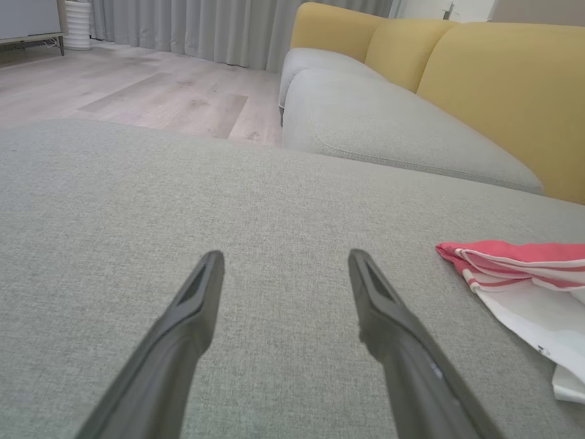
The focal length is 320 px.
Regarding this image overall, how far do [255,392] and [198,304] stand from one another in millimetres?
103

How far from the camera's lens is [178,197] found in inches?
10.99

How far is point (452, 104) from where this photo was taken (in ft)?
4.126

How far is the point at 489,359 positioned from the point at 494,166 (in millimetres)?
619

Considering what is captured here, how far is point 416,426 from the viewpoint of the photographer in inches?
2.36

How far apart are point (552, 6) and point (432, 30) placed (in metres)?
0.490

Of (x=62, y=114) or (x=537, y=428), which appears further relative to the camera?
(x=62, y=114)

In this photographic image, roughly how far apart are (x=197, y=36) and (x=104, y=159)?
3.583 metres

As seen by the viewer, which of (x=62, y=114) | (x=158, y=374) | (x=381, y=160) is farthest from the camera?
(x=62, y=114)

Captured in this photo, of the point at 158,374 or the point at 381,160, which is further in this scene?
the point at 381,160

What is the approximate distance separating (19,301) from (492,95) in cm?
124.7

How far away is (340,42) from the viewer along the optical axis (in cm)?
258.4

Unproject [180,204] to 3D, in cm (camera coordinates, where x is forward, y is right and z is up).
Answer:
(27.1, -9.5, 1.3)

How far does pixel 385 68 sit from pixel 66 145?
210.3cm

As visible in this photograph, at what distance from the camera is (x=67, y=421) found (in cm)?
13.3

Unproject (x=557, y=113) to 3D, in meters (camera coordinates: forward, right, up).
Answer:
(0.776, 0.640, 0.256)

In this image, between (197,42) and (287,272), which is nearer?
(287,272)

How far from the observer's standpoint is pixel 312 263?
0.238 metres

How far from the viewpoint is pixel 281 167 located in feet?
1.234

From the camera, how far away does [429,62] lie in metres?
1.533

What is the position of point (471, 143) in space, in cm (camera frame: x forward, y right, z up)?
(77.2, 42.6, 18.1)

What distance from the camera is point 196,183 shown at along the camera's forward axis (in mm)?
307

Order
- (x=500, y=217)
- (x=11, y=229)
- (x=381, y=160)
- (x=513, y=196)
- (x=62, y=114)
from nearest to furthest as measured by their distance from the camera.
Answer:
(x=11, y=229)
(x=500, y=217)
(x=513, y=196)
(x=381, y=160)
(x=62, y=114)
